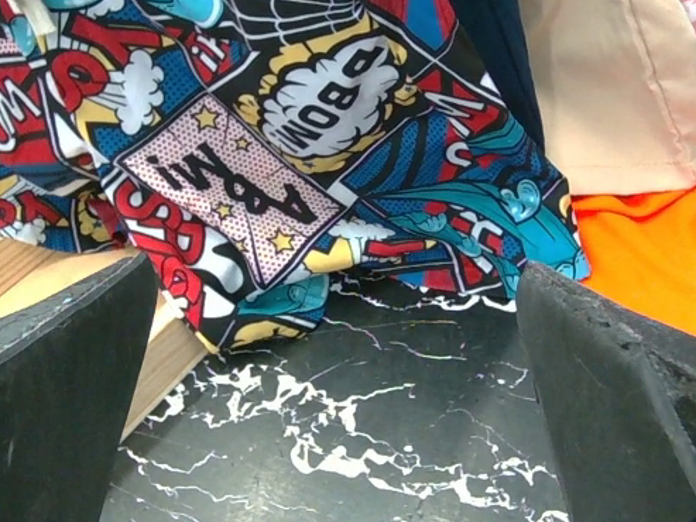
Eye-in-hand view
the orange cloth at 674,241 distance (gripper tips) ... 36.2 cm
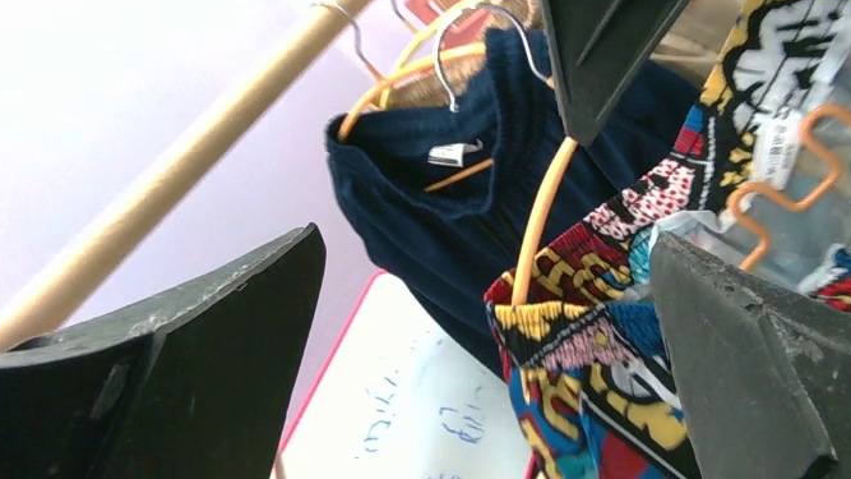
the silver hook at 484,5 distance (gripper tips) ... 33.3 cm
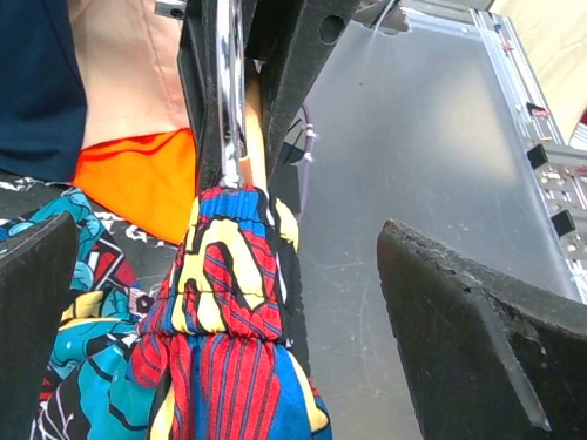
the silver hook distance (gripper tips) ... 4.6 cm
